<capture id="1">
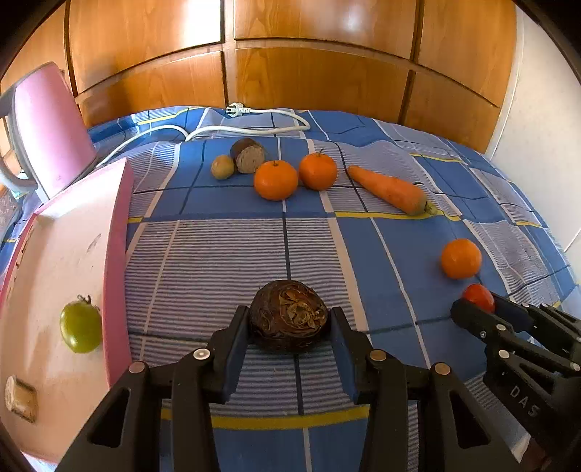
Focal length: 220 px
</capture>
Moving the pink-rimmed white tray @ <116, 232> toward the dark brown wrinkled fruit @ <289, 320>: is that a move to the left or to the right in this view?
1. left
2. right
2. right
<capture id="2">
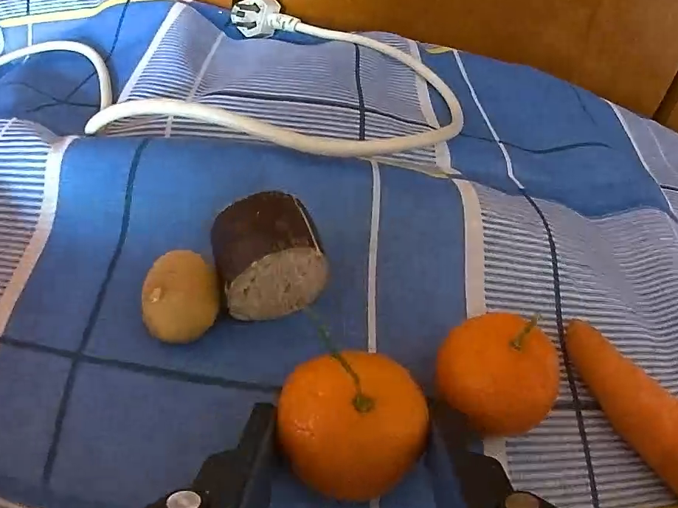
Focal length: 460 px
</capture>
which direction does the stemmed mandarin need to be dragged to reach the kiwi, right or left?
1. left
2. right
1. left
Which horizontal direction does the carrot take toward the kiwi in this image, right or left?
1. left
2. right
1. left
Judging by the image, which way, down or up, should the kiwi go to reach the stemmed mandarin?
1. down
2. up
1. down
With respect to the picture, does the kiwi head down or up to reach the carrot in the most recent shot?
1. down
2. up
1. down
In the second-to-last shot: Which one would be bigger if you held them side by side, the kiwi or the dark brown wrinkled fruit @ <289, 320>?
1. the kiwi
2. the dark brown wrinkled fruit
2. the dark brown wrinkled fruit
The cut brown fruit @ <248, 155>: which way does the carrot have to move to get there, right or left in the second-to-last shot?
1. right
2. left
2. left
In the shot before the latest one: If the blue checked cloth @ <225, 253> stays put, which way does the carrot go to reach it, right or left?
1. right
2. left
2. left
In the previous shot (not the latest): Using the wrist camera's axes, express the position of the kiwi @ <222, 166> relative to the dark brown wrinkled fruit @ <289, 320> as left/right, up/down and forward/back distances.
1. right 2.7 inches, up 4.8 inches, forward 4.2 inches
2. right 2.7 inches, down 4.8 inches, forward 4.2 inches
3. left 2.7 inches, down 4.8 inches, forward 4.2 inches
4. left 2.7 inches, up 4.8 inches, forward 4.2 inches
4. left 2.7 inches, up 4.8 inches, forward 4.2 inches
